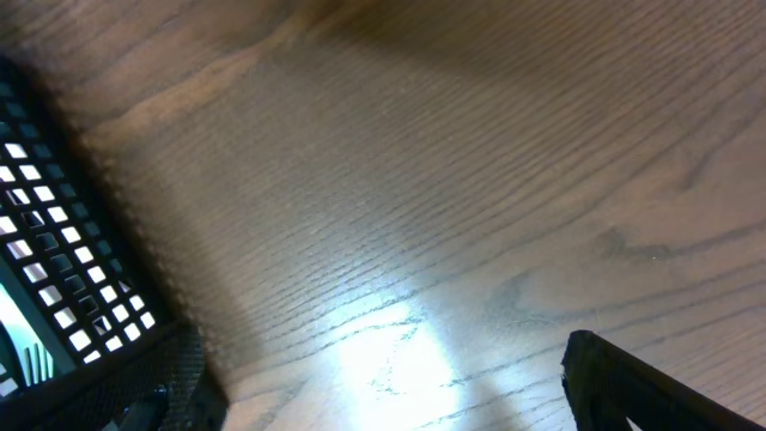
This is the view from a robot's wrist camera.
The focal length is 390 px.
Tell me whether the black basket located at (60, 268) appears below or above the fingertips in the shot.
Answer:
above
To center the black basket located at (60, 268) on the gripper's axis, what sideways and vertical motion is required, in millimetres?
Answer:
left: 154 mm, down: 29 mm
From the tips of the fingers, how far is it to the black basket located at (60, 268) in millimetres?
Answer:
177 mm
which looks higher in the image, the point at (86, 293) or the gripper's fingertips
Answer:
the point at (86, 293)
